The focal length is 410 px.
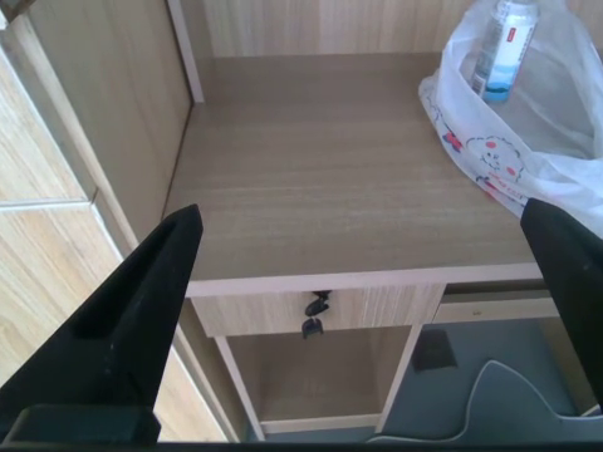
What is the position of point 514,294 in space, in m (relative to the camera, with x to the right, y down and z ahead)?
(0.261, 0.084, 0.491)

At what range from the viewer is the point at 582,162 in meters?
0.376

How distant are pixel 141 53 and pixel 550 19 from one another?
20.69 inches

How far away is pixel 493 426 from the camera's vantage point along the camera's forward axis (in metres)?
0.959

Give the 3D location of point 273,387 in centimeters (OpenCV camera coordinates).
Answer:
(-6.1, 35.5, 89.8)

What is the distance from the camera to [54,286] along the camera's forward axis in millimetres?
420

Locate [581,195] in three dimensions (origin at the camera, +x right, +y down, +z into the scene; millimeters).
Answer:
(274, -30, 390)

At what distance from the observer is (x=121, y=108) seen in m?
0.382

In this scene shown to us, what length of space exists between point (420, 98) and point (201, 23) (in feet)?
1.151

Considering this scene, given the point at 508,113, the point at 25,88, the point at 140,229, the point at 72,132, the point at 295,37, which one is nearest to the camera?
the point at 25,88

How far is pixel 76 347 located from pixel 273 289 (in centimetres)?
35.1

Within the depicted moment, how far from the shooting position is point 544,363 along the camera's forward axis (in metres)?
1.048

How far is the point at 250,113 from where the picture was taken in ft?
1.985

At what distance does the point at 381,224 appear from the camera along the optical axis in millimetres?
457

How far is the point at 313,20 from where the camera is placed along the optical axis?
672 millimetres

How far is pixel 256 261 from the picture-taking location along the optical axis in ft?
1.410

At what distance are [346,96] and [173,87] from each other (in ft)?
0.816

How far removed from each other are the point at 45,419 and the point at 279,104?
23.33 inches

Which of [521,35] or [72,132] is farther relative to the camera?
[521,35]

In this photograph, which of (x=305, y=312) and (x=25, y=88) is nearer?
(x=25, y=88)

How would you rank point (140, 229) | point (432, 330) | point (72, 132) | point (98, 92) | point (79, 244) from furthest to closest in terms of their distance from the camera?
point (432, 330)
point (140, 229)
point (79, 244)
point (98, 92)
point (72, 132)

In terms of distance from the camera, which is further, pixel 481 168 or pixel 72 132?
pixel 481 168

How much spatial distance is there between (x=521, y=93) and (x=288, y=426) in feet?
2.552
